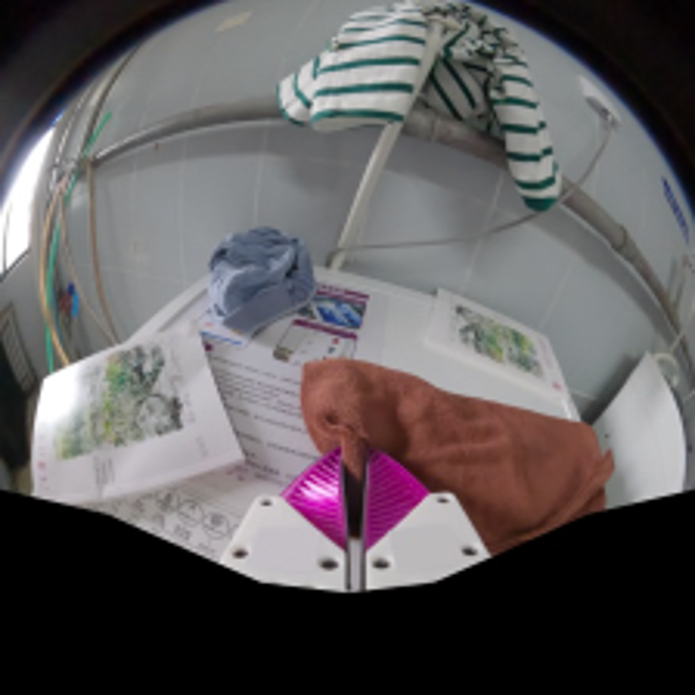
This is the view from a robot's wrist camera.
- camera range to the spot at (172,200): 0.44m
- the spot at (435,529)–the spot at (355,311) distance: 0.31m
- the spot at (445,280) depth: 0.45m
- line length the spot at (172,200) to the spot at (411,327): 0.57m
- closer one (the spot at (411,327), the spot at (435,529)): the spot at (435,529)
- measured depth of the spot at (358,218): 0.36m
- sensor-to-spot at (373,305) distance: 0.39m
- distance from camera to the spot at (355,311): 0.36m
